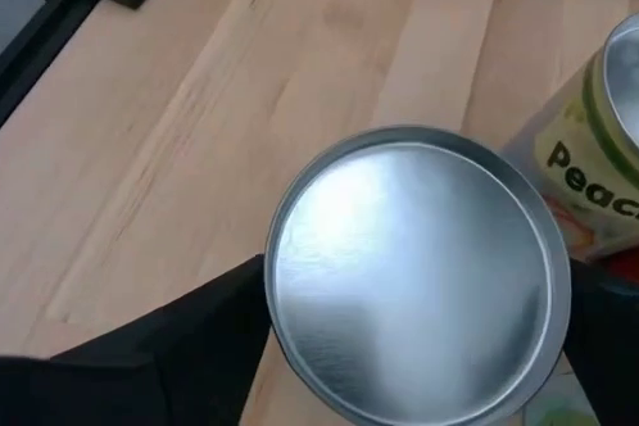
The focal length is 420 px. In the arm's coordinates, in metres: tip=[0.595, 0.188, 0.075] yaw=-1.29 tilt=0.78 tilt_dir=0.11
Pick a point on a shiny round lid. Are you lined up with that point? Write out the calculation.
Shiny round lid: at (417, 266)
Where the gripper would land, going straight down: (415, 268)
Error right in the picture ≈ -0.004 m
Error up in the picture ≈ -0.003 m
Picture right, in the arm's axes = (cos(yaw), sin(yaw)) = (cos(-1.29), sin(-1.29)) = (0.277, -0.961)
Picture up, in the arm's axes = (-sin(yaw), cos(yaw)) = (0.961, 0.277)
Move = error right * picture right + error up * picture up = -0.004 * (0.277, -0.961) + (-0.003) * (0.961, 0.277) = (-0.004, 0.003) m
Target = tip + move = (0.595, 0.188) + (-0.004, 0.003) = (0.591, 0.191) m
Distance to move = sqrt((-0.004)^2 + 0.003^2) = 0.005 m
Lined up (within 0.02 m)? 0.005 < 0.02, so yes
